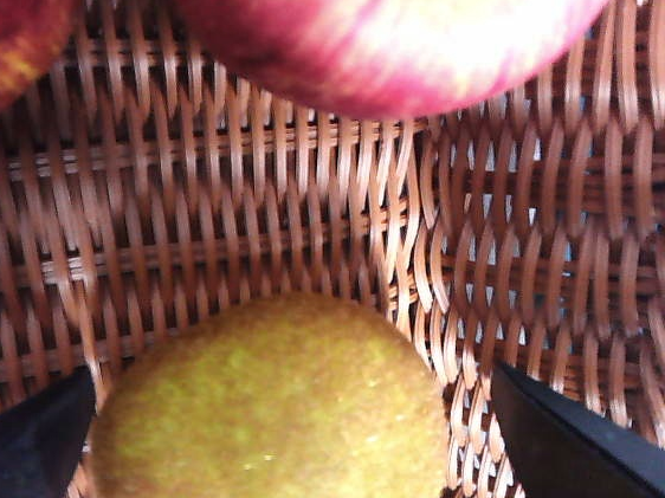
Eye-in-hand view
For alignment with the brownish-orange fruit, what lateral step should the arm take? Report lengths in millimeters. 6 to the left
